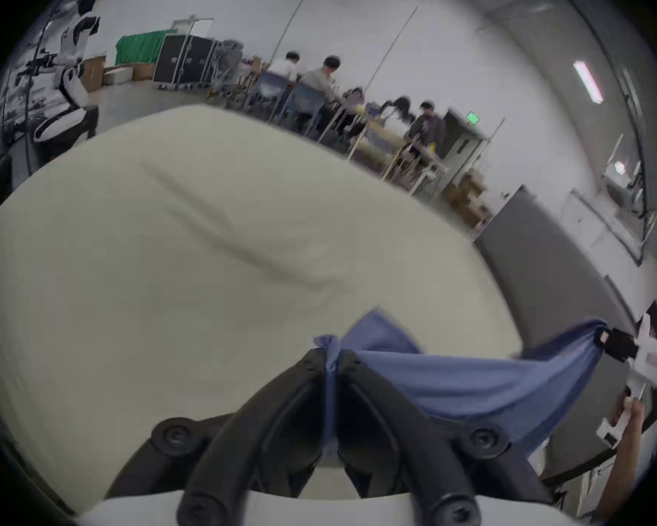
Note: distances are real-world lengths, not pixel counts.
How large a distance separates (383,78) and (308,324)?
5.89m

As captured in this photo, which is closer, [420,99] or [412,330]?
[412,330]

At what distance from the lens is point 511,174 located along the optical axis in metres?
4.74

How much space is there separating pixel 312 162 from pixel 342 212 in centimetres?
35.2

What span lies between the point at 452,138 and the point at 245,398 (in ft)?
23.96

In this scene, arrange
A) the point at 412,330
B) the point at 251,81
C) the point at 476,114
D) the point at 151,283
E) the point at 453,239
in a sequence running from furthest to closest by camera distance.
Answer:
the point at 476,114
the point at 251,81
the point at 453,239
the point at 412,330
the point at 151,283

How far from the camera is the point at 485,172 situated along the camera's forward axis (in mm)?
4954

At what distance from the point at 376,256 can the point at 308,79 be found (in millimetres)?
2625

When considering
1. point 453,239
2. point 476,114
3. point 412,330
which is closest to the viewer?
point 412,330

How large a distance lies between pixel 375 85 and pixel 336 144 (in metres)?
2.47

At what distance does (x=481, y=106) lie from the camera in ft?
12.15

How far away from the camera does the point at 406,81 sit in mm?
3753

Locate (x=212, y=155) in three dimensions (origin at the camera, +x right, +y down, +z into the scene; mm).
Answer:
(-365, -336, 554)

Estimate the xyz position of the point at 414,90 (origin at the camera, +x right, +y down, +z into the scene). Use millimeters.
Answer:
(2133, -4275, 3880)

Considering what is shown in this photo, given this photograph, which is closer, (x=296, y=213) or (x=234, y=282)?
(x=234, y=282)

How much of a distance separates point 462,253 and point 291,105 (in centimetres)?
274.4

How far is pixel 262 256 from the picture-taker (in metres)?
0.39

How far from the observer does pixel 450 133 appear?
4887 mm

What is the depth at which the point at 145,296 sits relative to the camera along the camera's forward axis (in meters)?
0.24

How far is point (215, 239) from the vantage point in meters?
0.36

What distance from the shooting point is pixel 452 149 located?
5.37 meters

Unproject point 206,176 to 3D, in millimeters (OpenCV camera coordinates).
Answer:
(-323, -226, 473)

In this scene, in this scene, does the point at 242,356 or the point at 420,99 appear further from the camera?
the point at 420,99
